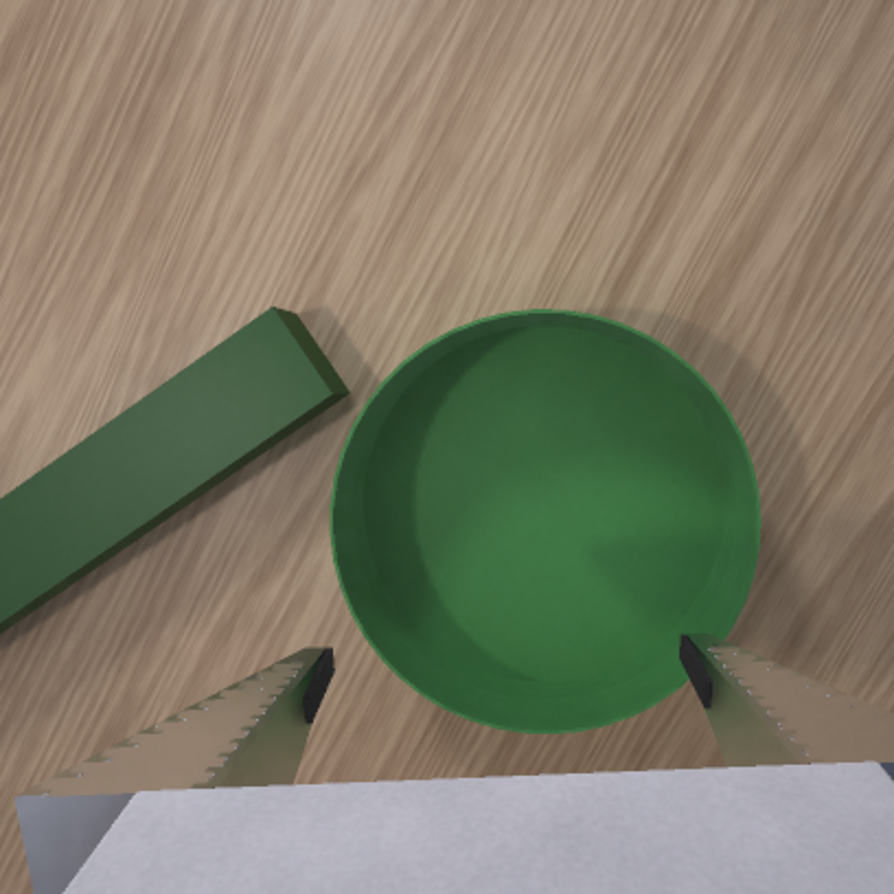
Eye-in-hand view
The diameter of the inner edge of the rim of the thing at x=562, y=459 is 4.7 inches.
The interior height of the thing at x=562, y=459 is 1.3 inches.
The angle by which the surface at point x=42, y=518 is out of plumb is 90 deg.
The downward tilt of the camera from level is 81 deg.
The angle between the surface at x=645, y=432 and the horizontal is 0 deg.
